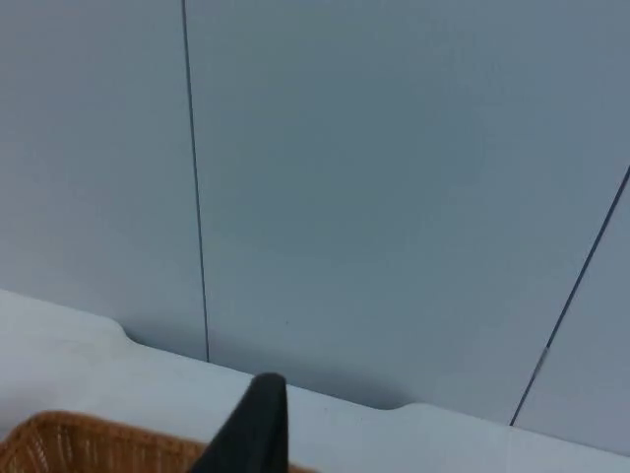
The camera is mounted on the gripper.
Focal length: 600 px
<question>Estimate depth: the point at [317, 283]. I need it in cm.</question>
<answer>69.7 centimeters.</answer>
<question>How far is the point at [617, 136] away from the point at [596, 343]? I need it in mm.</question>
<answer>238 millimeters.</answer>
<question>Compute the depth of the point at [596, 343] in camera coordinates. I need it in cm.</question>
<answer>63.3 centimeters.</answer>
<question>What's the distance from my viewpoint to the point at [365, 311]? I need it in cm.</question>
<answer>70.3 centimeters.</answer>
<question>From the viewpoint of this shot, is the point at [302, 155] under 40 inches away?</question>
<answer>Yes.</answer>
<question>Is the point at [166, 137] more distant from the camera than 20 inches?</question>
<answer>Yes.</answer>
